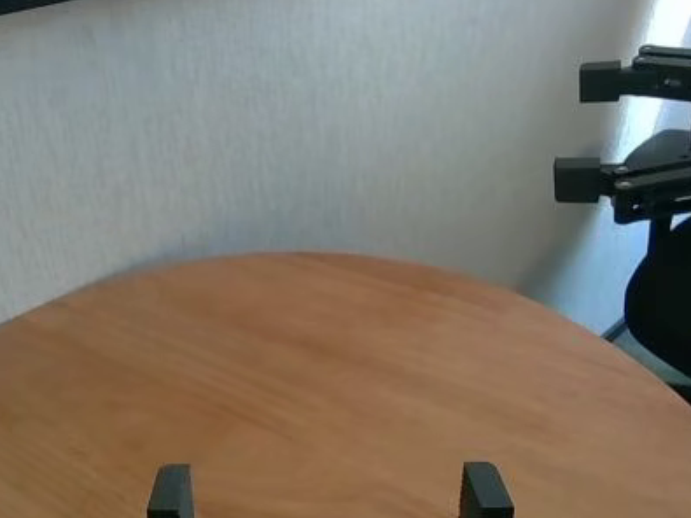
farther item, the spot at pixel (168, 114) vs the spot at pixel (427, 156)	The spot at pixel (427, 156)
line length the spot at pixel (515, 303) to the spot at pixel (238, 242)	30 cm
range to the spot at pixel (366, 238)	88 cm
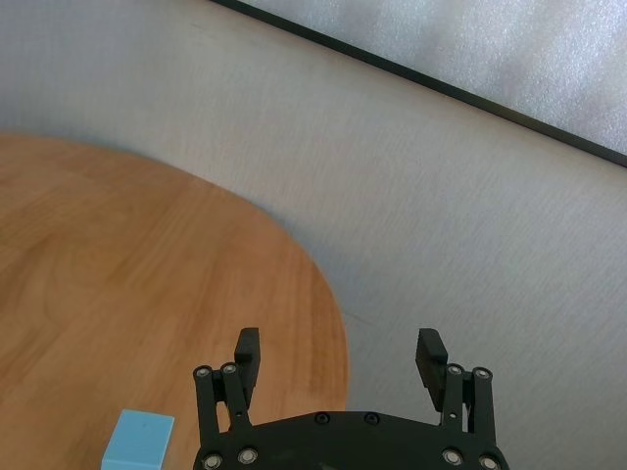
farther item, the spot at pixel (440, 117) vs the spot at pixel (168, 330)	The spot at pixel (440, 117)
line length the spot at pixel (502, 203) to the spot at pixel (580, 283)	16 cm
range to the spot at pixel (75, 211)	42 cm
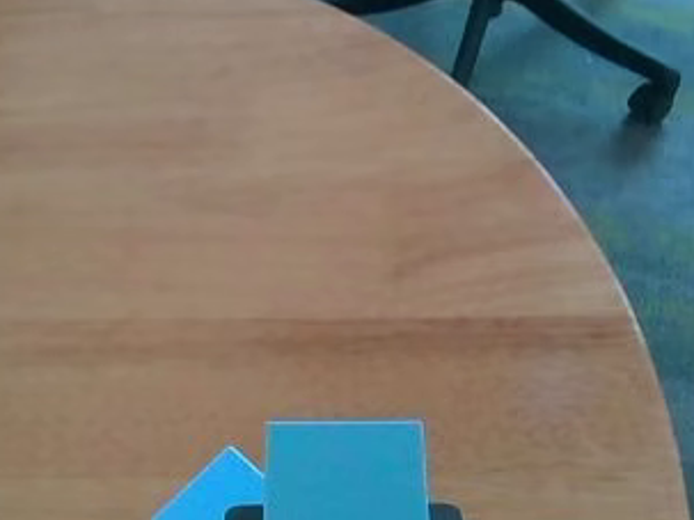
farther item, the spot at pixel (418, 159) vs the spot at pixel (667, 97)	The spot at pixel (667, 97)
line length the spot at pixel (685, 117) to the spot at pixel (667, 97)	5 cm
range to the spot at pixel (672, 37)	150 cm
